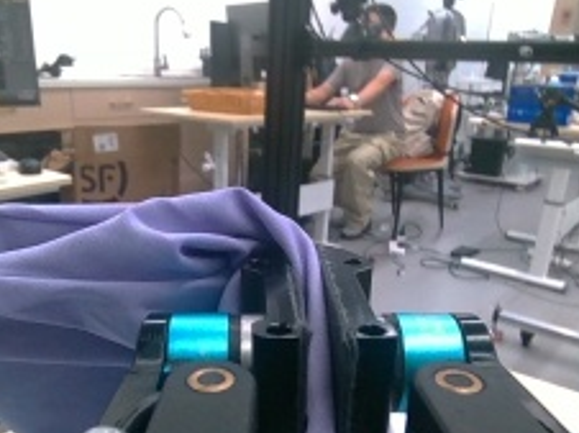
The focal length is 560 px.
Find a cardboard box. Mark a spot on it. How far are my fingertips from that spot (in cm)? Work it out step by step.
Where the fingertips would meet: at (298, 325), depth ≈ 11.4 cm
Cardboard box: at (124, 167), depth ≈ 257.3 cm
Forward = object depth − fingertip depth = 257.3 − 11.4 = 245.9 cm
Right of the fingertips ≈ -59.9 cm
Down from the fingertips ≈ -56.8 cm
Total distance = √(forward² + right² + down²) = √(245.9² + (-59.9)² + (-56.8)²) = 259.4 cm
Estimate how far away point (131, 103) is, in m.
2.91
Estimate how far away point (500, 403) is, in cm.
6.7
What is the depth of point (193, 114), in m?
2.32
